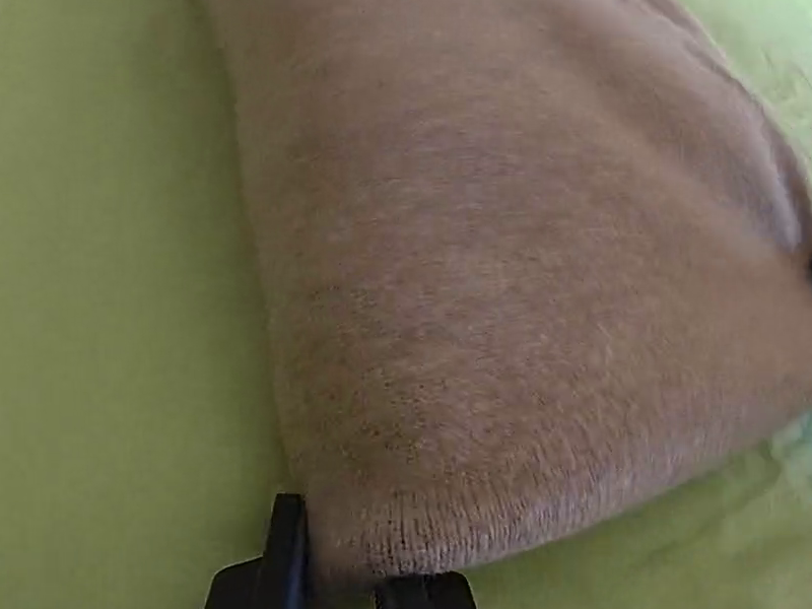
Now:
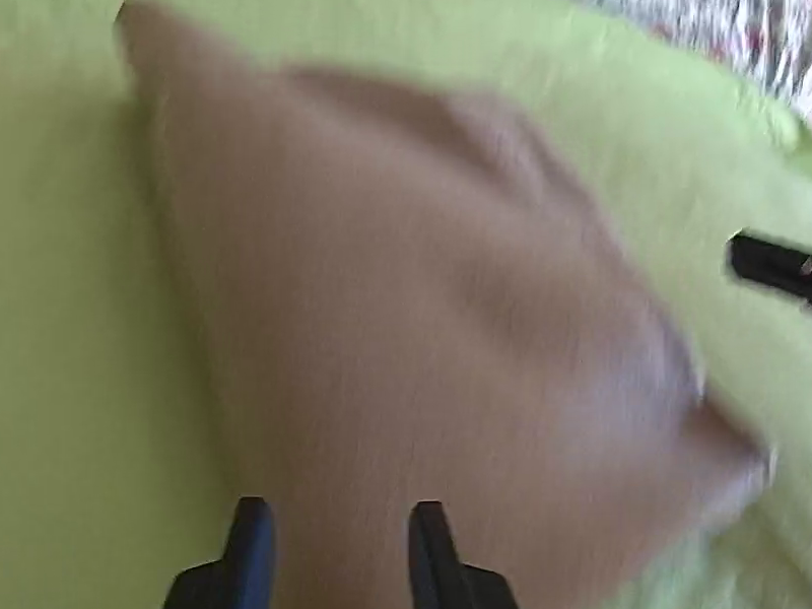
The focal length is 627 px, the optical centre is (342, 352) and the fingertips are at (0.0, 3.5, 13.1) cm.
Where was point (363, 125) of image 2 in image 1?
out of view
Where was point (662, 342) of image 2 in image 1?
[779, 163]
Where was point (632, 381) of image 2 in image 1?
[753, 200]
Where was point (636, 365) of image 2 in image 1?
[756, 183]
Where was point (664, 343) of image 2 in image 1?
[782, 165]
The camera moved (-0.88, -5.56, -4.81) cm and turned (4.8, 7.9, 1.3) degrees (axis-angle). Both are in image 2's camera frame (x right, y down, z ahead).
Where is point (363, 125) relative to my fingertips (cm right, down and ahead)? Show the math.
In image 1: out of view, so can't triangulate
Estimated depth ≈ 28.7 cm
Right of the camera ≈ 1.0 cm
Down from the camera ≈ -10.9 cm
From the fingertips = (right, down, depth) − fingertips = (1.0, -10.9, 28.7) − (0.0, 3.5, 13.1) = (1.0, -14.4, 15.6) cm
Between the fingers? no
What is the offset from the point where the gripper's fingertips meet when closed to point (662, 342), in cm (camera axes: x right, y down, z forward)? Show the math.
In image 1: (779, 163)
Lens distortion: too large to triangulate
Estimated depth ≈ 26.0 cm
Right of the camera ≈ 14.6 cm
Down from the camera ≈ -0.4 cm
From the fingertips = (right, down, depth) − fingertips = (14.6, -0.4, 26.0) − (0.0, 3.5, 13.1) = (14.6, -3.9, 12.9) cm
Between the fingers? no
